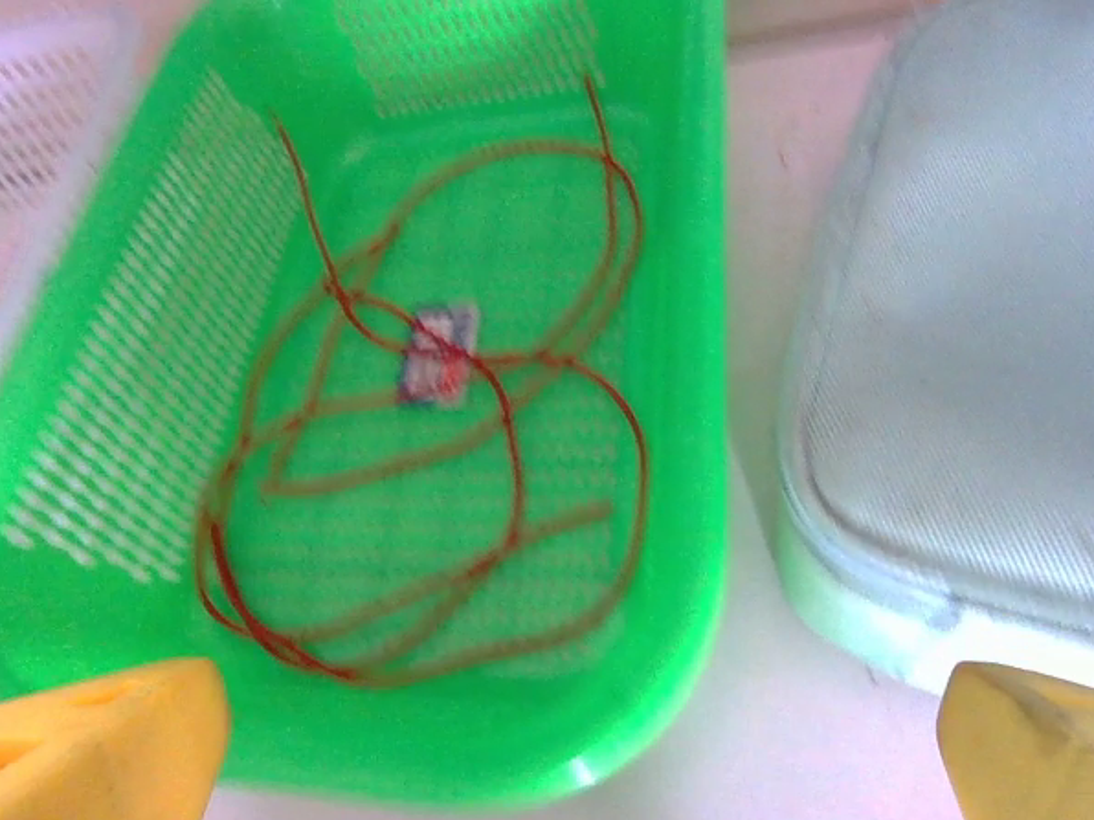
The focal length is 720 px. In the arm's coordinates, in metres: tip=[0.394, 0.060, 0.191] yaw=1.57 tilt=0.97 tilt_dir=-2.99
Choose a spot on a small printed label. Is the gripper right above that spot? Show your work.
Small printed label: at (435, 375)
Going straight down, the gripper lands at: (658, 749)
Error right in the picture: about -0.106 m
Error up in the picture: about 0.170 m
Picture right, in the arm's axes = (cos(yaw), sin(yaw)) = (cos(1.57), sin(1.57)) = (0.001, 1.000)
Picture up, in the arm's axes = (-sin(yaw), cos(yaw)) = (-1.000, 0.001)
Move = error right * picture right + error up * picture up = -0.106 * (0.001, 1.000) + 0.170 * (-1.000, 0.001) = (-0.170, -0.106) m
New position = tip + move = (0.394, 0.060) + (-0.170, -0.106) = (0.224, -0.046) m
Length of the move = sqrt((-0.170)^2 + (-0.106)^2) = 0.200 m
Lined up (within 0.02 m)? 0.200 >= 0.02, so no
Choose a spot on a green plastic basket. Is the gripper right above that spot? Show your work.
Green plastic basket: at (191, 255)
Going straight down, the gripper lands at: (658, 749)
Error right in the picture: about -0.210 m
Error up in the picture: about 0.216 m
Picture right, in the arm's axes = (cos(yaw), sin(yaw)) = (cos(1.57), sin(1.57)) = (0.001, 1.000)
Picture up, in the arm's axes = (-sin(yaw), cos(yaw)) = (-1.000, 0.001)
Move = error right * picture right + error up * picture up = -0.210 * (0.001, 1.000) + 0.216 * (-1.000, 0.001) = (-0.216, -0.210) m
New position = tip + move = (0.394, 0.060) + (-0.216, -0.210) = (0.178, -0.150) m
Length of the move = sqrt((-0.216)^2 + (-0.210)^2) = 0.301 m
Lined up (within 0.02 m)? 0.301 >= 0.02, so no
